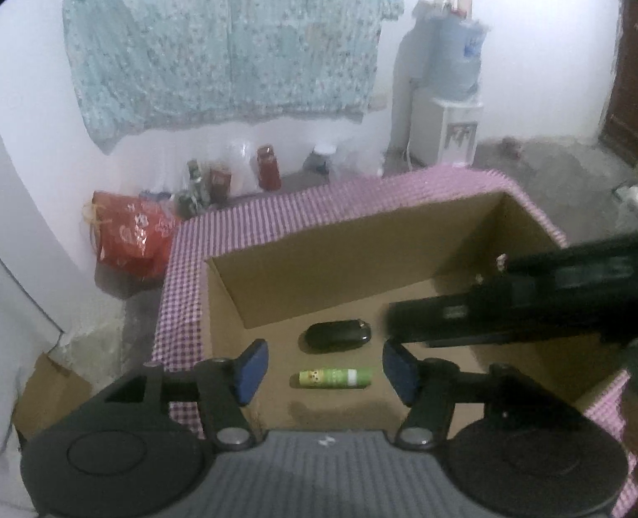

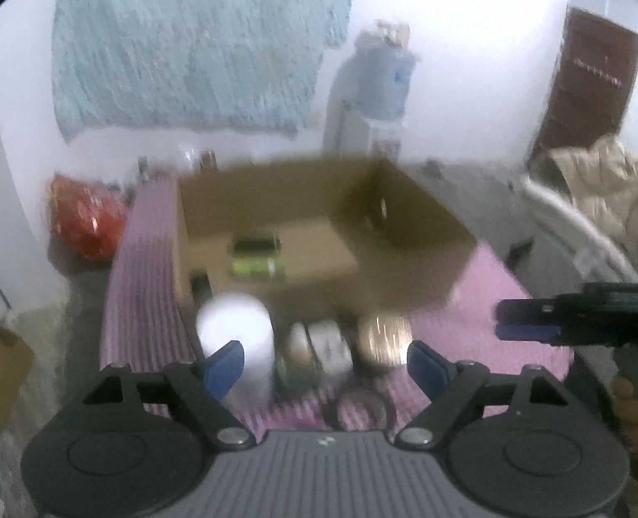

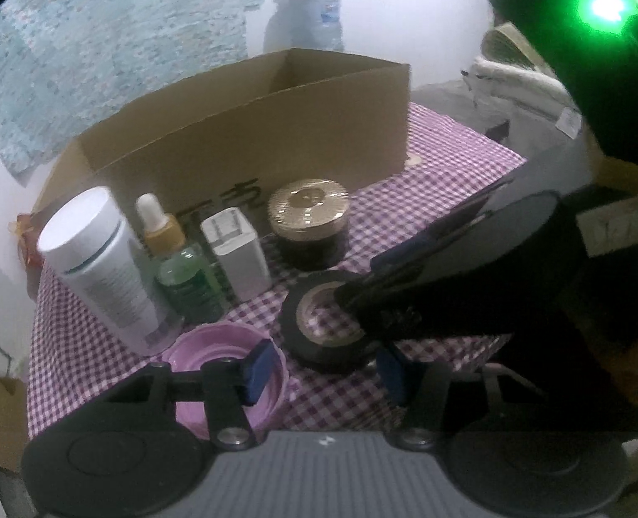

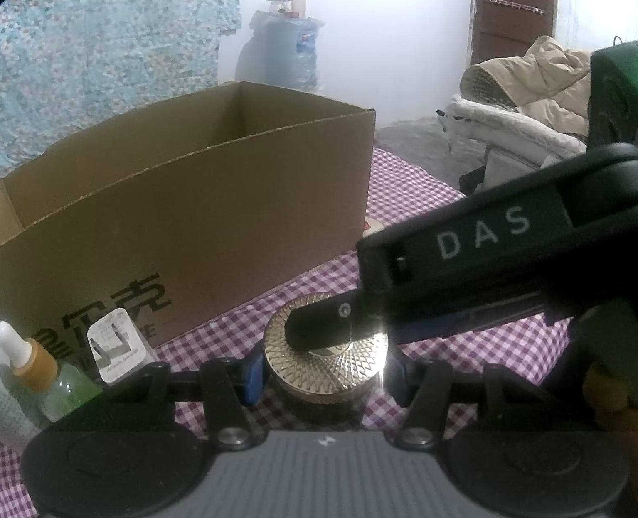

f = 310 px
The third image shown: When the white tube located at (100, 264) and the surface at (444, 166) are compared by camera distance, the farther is the surface at (444, 166).
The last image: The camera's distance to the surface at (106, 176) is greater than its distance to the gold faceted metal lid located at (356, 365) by 160 mm.
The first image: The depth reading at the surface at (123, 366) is 810 mm.
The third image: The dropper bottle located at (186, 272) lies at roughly 162 mm from the camera.
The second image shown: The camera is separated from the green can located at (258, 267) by 392 mm.
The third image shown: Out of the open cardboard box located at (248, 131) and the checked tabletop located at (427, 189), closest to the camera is the open cardboard box.
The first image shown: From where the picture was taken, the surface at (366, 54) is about 1134 mm away.
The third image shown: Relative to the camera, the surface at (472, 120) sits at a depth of 1614 mm.
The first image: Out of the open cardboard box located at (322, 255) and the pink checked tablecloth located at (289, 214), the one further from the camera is the pink checked tablecloth.
